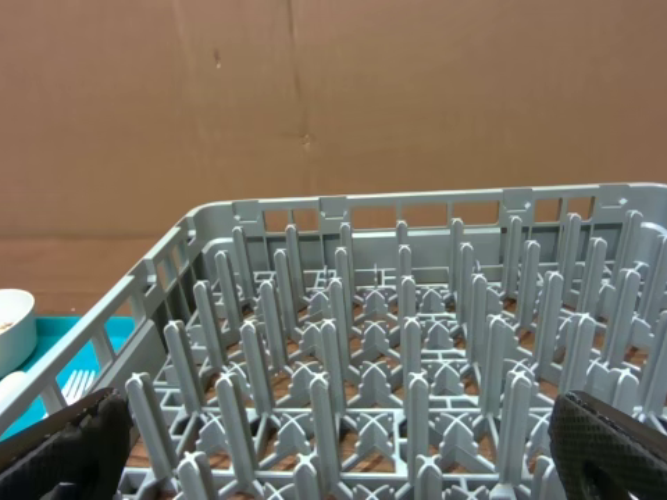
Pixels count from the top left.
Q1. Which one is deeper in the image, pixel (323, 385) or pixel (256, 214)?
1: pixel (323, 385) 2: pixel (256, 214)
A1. 2

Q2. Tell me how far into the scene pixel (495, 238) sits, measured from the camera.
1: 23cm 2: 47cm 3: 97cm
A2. 2

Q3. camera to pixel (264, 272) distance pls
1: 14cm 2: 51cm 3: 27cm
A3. 2

